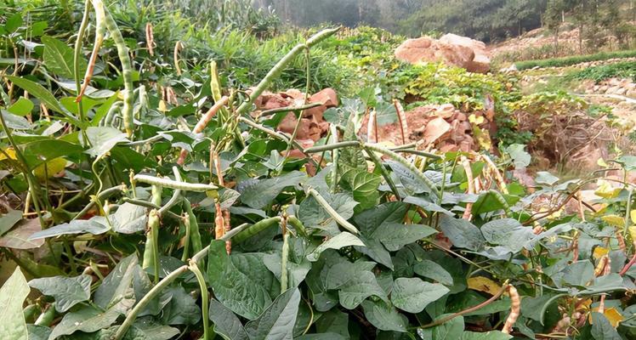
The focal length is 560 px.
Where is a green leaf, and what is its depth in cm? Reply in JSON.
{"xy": [75, 228], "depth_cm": 74.6}
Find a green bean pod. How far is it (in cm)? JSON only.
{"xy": [173, 184], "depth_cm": 73.9}
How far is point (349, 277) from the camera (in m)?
0.784
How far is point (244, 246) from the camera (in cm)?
85.0
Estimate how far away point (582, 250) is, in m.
1.115
